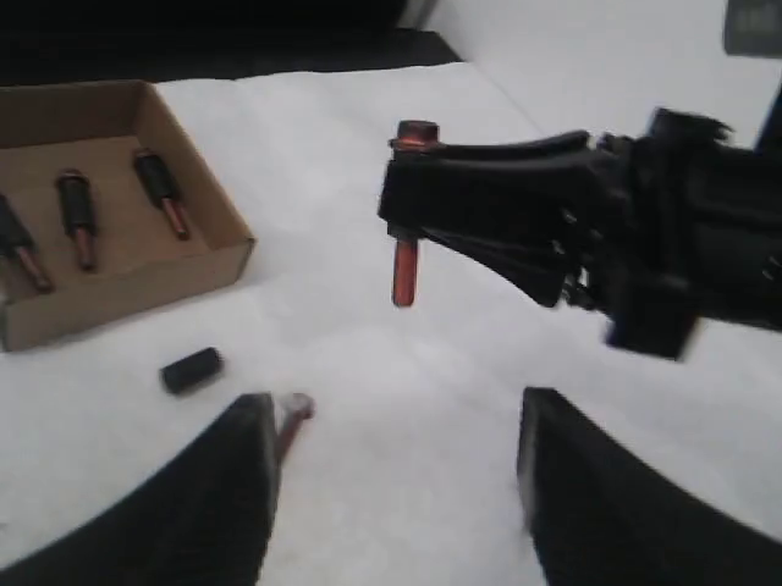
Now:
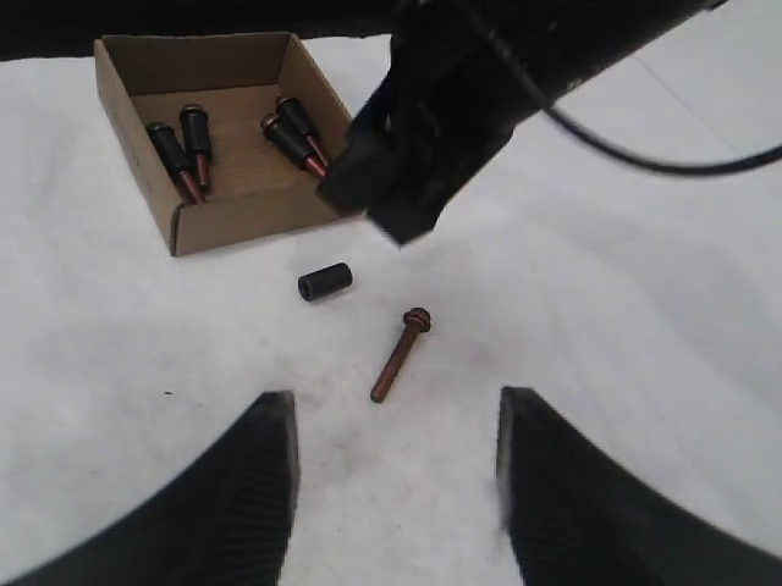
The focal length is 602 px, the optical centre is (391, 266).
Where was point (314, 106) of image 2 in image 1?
[177, 163]
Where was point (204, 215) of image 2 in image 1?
[40, 307]
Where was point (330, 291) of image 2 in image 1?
[199, 380]
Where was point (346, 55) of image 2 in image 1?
[214, 99]
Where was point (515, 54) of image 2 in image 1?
moved
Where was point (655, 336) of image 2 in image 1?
hidden
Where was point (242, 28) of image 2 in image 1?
[91, 69]
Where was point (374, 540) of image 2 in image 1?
out of view
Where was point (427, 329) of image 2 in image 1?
[310, 415]
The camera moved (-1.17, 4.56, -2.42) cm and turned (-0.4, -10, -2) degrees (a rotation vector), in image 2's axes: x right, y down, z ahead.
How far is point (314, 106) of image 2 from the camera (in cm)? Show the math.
Same point in image 1: (177, 163)
Lens distortion: small
Corrected for the turn = (177, 163) rotated by (0.4, 10, 2) degrees = (293, 158)
Disparity in y = 158 - 106 = 52 px
Pixels from centre = 158 - 266 = -108 px
Depth = (focal length · move down - pixels from centre · move ahead) / disparity = (602 · 4.56 - (-108) · (-2.42)) / 52 = (2745.12 - 261.36) / 52 = 2483.76 / 52 = 47.8 cm
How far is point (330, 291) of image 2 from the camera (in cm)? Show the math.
Same point in image 1: (199, 380)
Lens distortion: small
Corrected for the turn = (199, 380) rotated by (0.4, 10, 2) degrees = (306, 367)
Disparity in y = 367 - 291 = 76 px
Pixels from centre = 367 - 266 = 101 px
Depth = (focal length · move down - pixels from centre · move ahead) / disparity = (602 · 4.56 - 101 · (-2.42)) / 76 = (2745.12 - (-244.42)) / 76 = 2989.54 / 76 = 39.3 cm
